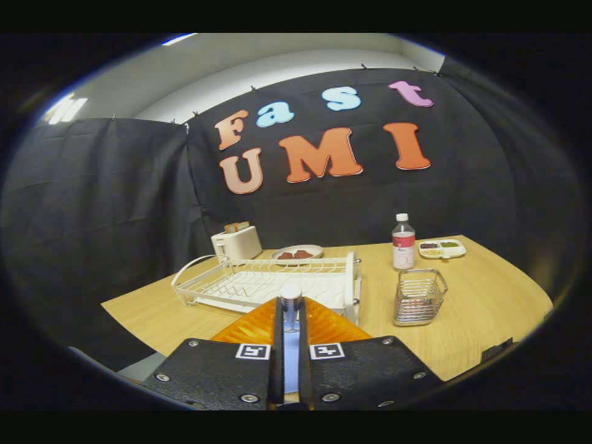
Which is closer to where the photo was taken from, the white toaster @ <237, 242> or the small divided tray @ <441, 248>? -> small divided tray
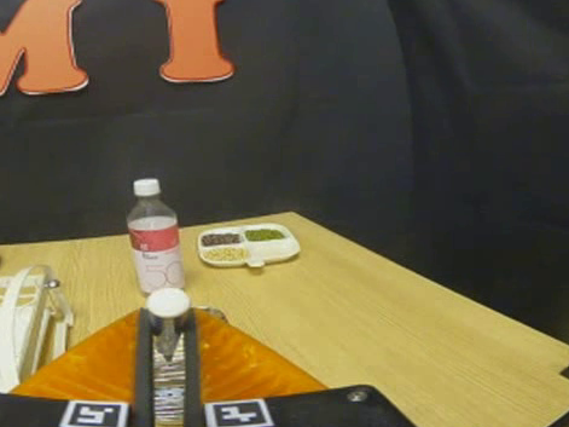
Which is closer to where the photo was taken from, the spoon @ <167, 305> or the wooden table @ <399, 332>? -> spoon
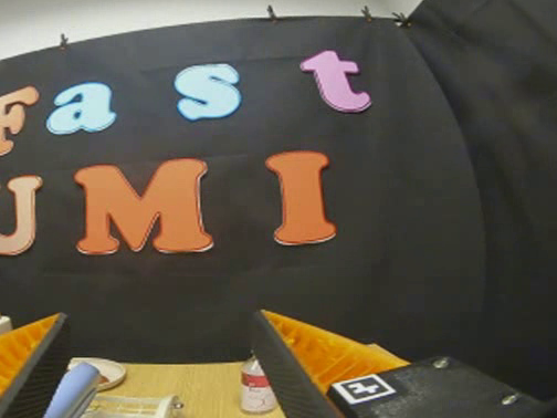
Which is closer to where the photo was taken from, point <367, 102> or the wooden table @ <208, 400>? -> wooden table @ <208, 400>
